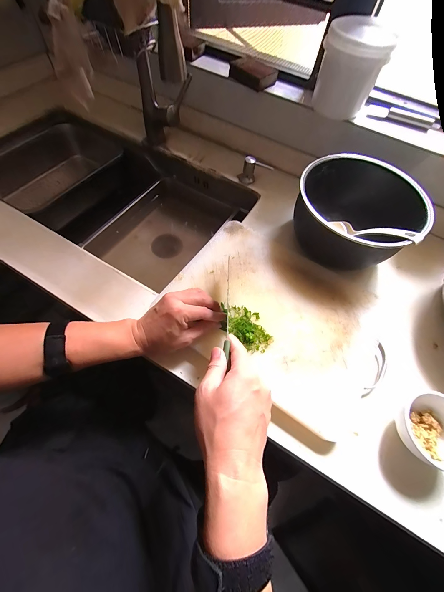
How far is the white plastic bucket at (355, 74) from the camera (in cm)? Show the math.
Opposite edges: (373, 16), (322, 115)
Actual span ≈ 22.6 cm
Span in the image = √((373 − 322)² + (115 − 16)²) = 111 px
Focal length ≈ 240 px
Distance = focal length × actual span ÷ span in the image = 240 × 22.6 ÷ 111 = 48.9 cm
